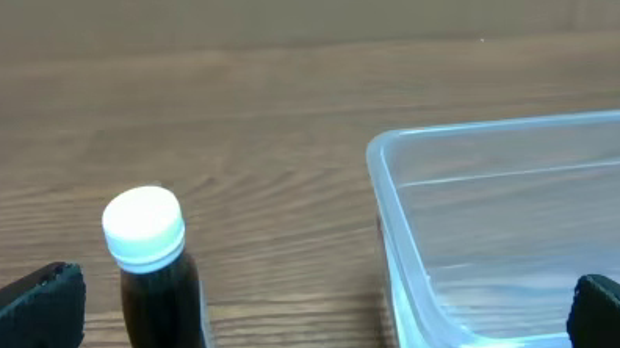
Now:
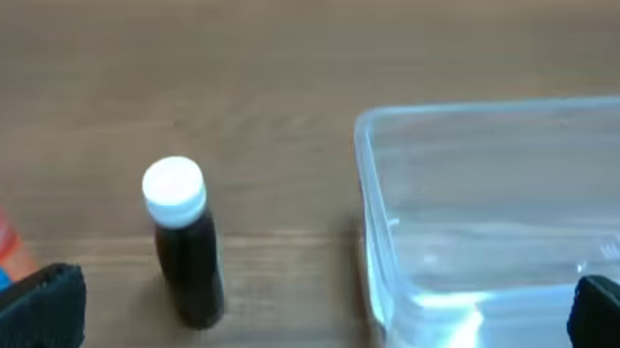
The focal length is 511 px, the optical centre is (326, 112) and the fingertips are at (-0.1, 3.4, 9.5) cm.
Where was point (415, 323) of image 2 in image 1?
out of view
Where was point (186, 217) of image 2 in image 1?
[160, 257]
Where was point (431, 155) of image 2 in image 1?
[464, 189]
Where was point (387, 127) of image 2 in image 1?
[409, 153]
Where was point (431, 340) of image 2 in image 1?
out of view
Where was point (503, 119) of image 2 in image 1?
[545, 137]
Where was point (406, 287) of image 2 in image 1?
[451, 329]
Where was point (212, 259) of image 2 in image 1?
[195, 318]
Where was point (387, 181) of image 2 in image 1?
[415, 219]
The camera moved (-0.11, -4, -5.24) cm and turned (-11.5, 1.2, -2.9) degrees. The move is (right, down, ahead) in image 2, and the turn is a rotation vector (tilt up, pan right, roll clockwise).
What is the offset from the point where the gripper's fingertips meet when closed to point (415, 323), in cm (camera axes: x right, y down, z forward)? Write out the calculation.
In image 1: out of view, so can't triangulate
Estimated depth ≈ 25.0 cm
Right of the camera = (x - centre x) · depth / focal length = (415 - 326) · 25.0 / 511 = 4.4 cm
Down from the camera = (y - centre y) · depth / focal length = (323 - 112) · 25.0 / 511 = 10.3 cm
Offset = (right, down, depth) - fingertips = (4.4, 10.3, 25.0) - (-0.1, 3.4, 9.5) = (4.5, 6.9, 15.5) cm
Would the fingertips close on that exact spot? no
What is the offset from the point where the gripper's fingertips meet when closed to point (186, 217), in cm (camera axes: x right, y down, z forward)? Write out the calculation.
In image 1: (160, 257)
Lens distortion: small
Corrected for the turn = (160, 257) rotated by (11.5, -1.2, 2.9) degrees = (150, 143)
Shift in y = 143 - 217 = -74 px
Pixels from centre = 143 - 112 = 31 px
Depth = (focal length · move down - pixels from centre · move ahead) / shift = (511 · (-4) - 31 · (-5.24)) / (-74) = (-2044 - (-162.44)) / (-74) = -1881.56 / (-74) = 25.4 cm
Right of the camera = (x - centre x) · depth / focal length = (186 - 326) · 25.4 / 511 = -7.0 cm
Down from the camera = (y - centre y) · depth / focal length = (217 - 112) · 25.4 / 511 = 5.2 cm
Offset = (right, down, depth) - fingertips = (-7.0, 5.2, 25.4) - (-0.1, 3.4, 9.5) = (-6.9, 1.8, 15.9) cm
Would the fingertips close on that exact spot? no
